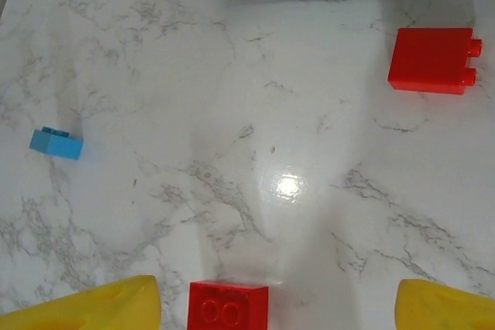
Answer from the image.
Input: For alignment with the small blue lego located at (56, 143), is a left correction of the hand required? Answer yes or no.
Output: yes
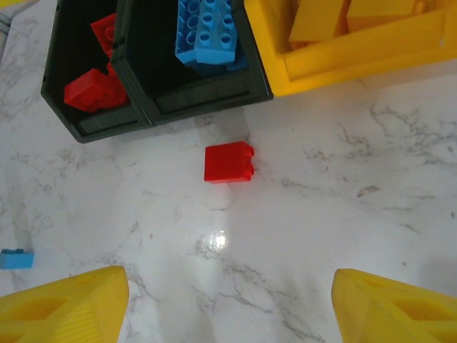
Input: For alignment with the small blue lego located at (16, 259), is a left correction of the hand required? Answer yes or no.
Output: yes
